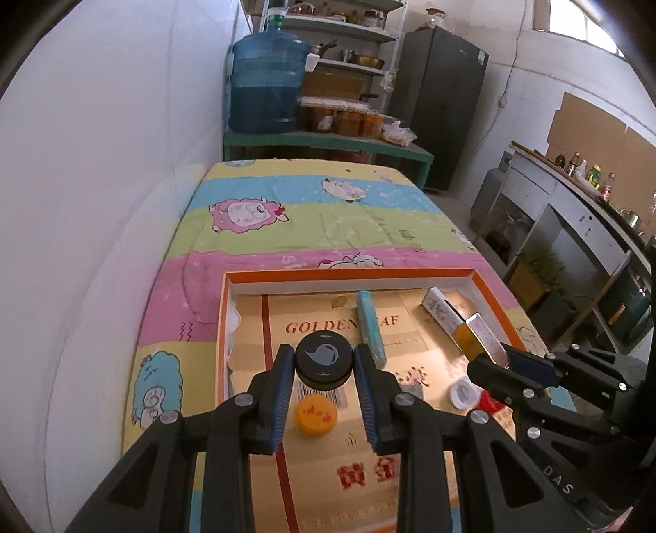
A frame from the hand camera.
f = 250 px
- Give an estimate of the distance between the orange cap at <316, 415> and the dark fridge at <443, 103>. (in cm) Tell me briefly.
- Approximately 214.7 centimeters.
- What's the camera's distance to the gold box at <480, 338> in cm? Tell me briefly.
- Roughly 13.4 centimeters.
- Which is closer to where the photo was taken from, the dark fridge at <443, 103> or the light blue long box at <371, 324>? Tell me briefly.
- The light blue long box is nearer the lens.
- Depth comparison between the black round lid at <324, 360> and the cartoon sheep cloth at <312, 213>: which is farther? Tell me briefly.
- The cartoon sheep cloth is further away.
